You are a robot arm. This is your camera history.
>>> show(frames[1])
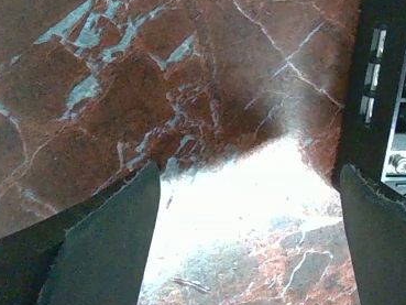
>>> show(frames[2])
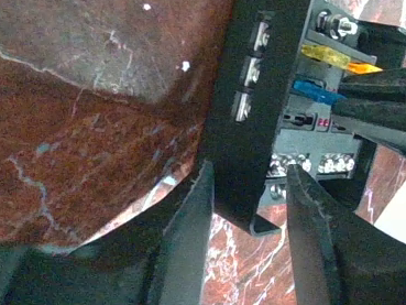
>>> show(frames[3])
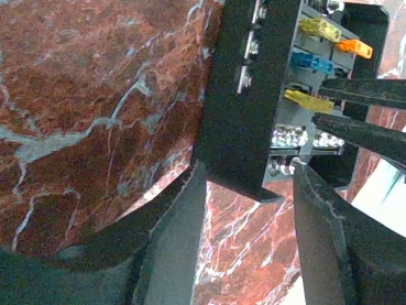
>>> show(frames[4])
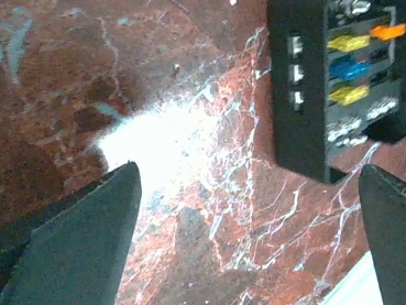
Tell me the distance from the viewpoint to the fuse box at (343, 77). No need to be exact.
It's about 8 in away.
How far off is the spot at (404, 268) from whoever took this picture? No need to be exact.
Looks like 4 in.
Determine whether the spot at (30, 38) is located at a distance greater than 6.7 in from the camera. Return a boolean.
False
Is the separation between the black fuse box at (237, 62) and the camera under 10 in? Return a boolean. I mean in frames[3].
True
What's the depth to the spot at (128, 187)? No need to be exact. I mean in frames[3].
The spot at (128, 187) sits about 6 in away.
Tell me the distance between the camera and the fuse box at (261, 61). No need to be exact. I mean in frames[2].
Approximately 5 in.
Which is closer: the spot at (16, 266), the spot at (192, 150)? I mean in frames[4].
The spot at (16, 266).
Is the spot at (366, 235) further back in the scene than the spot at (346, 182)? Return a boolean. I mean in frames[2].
False
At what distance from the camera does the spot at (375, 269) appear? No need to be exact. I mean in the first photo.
4 in, roughly.
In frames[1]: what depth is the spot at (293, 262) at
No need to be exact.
Maybe 7 in.
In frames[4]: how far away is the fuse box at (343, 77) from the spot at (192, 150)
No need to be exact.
Somewhere around 3 in.
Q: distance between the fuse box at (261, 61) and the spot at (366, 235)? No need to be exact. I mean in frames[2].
roughly 3 in
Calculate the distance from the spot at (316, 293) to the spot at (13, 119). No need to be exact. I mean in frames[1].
Approximately 6 in.
